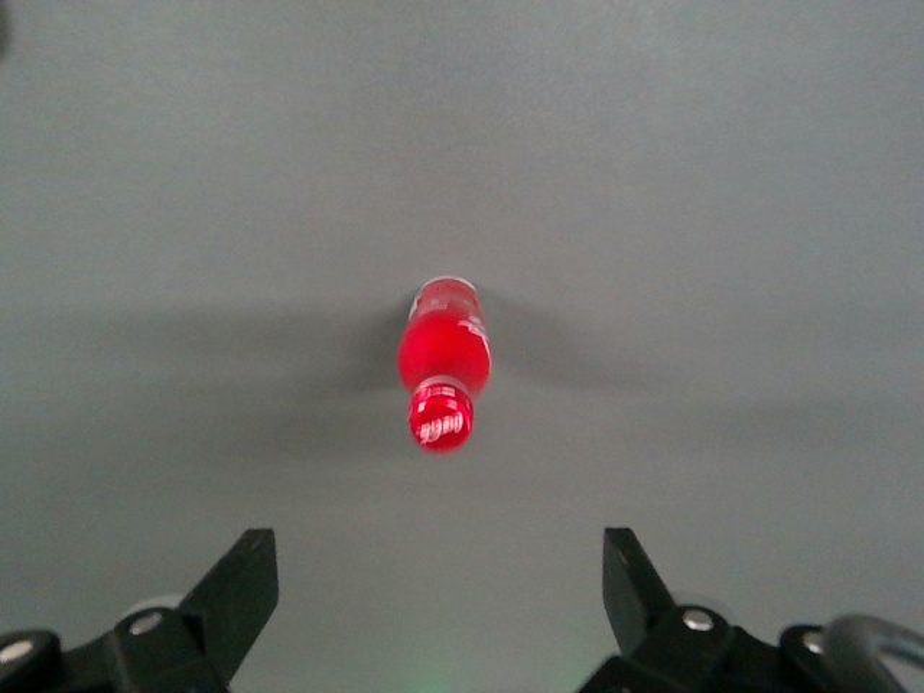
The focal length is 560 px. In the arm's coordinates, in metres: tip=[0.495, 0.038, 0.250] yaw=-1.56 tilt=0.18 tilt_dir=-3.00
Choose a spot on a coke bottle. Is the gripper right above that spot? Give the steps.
Coke bottle: at (428, 357)
Going straight down, the gripper lands at: (439, 438)
Gap right in the image ≈ -0.006 m
Gap up in the image ≈ 0.017 m
Image right, in the arm's axes = (cos(yaw), sin(yaw)) = (cos(-1.56), sin(-1.56)) = (0.011, -1.000)
Image up, in the arm's axes = (-sin(yaw), cos(yaw)) = (1.000, 0.011)
Move = gap right * image right + gap up * image up = -0.006 * (0.011, -1.000) + 0.017 * (1.000, 0.011) = (0.017, 0.006) m
New position = tip + move = (0.495, 0.038) + (0.017, 0.006) = (0.512, 0.044) m
Length of the move = sqrt(0.017^2 + 0.006^2) = 0.018 m
Lined up (within 0.02 m)? 0.018 < 0.02, so yes
